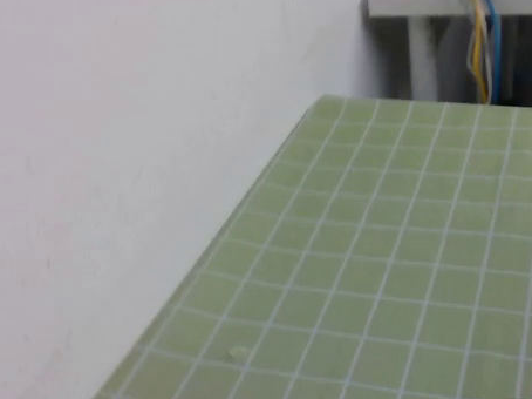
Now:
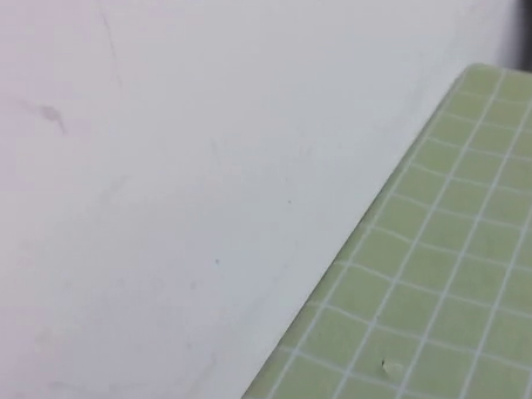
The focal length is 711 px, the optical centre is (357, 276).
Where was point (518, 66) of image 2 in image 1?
[377, 98]
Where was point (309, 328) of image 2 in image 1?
[163, 328]
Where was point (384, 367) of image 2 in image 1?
[231, 352]
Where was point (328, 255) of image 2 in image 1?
[179, 263]
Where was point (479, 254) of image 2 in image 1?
[320, 250]
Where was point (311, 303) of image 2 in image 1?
[165, 307]
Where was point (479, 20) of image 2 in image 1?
[318, 55]
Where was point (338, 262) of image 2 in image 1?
[192, 271]
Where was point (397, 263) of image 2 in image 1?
[246, 265]
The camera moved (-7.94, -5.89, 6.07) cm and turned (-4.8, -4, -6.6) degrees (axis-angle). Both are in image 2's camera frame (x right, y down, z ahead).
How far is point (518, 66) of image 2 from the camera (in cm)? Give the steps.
In image 1: (377, 98)
Lens distortion: small
Corrected for the turn = (377, 98) rotated by (4.8, 4, 6.6) degrees = (452, 39)
Shift in x = 452 - 518 = -66 px
Pixels from centre = 452 - 357 = 95 px
Depth = (focal length * move right - pixels from centre * move ahead) / shift = (711 * (-7.94) - 95 * 6.07) / (-66) = (-5645.34 - 576.65) / (-66) = -6221.99 / (-66) = 94.3 cm
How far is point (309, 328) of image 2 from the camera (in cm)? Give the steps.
In image 1: (163, 328)
Lens distortion: small
Corrected for the turn = (163, 328) rotated by (4.8, 4, 6.6) degrees = (214, 249)
Shift in x = 214 - 309 = -95 px
Pixels from centre = 214 - 357 = -143 px
Depth = (focal length * move right - pixels from centre * move ahead) / shift = (711 * (-7.94) - (-143) * 6.07) / (-95) = (-5645.34 - (-868.01)) / (-95) = -4777.33 / (-95) = 50.3 cm
